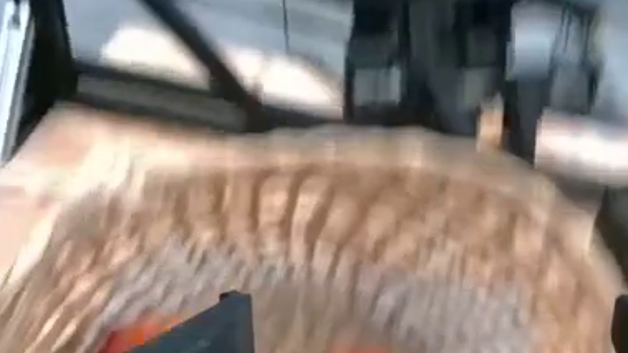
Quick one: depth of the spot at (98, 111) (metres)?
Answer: Approximately 0.596m.
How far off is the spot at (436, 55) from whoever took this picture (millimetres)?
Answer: Maybe 367mm.
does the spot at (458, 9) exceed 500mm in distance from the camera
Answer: Nope.
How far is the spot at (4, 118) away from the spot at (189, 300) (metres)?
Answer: Somewhere around 0.255m.
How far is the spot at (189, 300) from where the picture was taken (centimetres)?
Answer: The spot at (189, 300) sits about 41.8cm away.
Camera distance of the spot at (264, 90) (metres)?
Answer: I'd estimate 0.679m.
